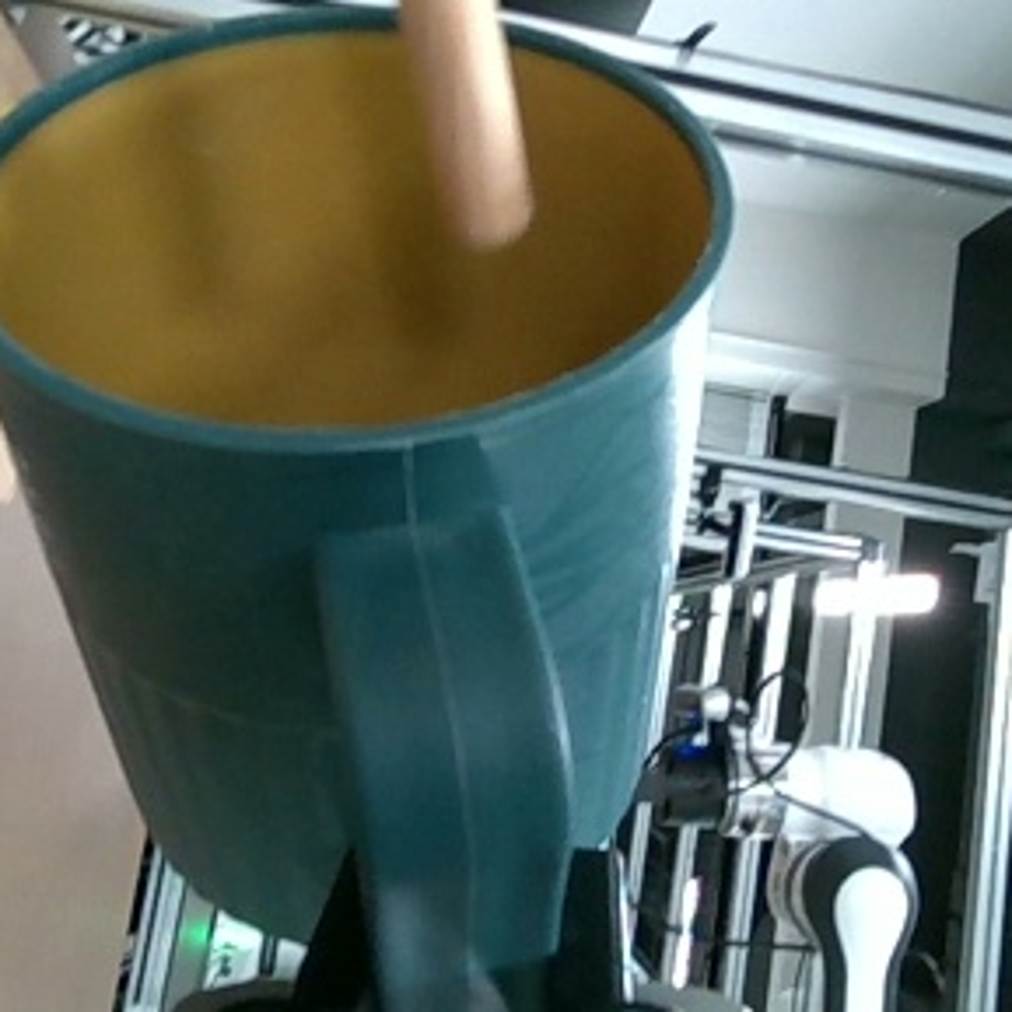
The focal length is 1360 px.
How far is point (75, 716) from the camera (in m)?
1.256
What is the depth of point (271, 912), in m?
0.161
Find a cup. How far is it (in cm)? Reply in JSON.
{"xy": [355, 467], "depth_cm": 10.9}
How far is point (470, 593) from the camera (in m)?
0.111
